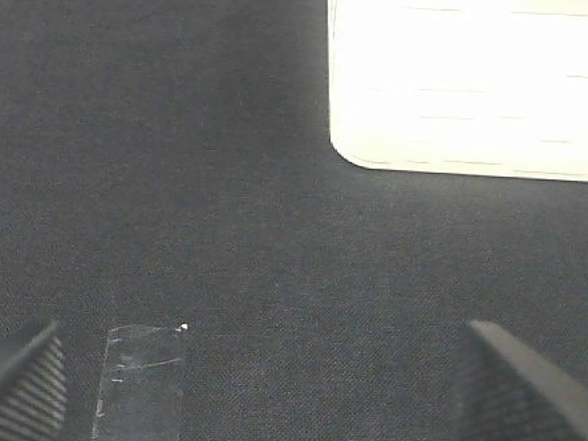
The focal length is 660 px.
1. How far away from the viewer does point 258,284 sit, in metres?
0.410 m
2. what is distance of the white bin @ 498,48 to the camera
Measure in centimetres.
37.7 cm
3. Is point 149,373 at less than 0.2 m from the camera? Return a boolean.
false
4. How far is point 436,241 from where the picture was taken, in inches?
17.3 in
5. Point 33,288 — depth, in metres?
0.397 m
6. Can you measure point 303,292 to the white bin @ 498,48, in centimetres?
18.0 cm
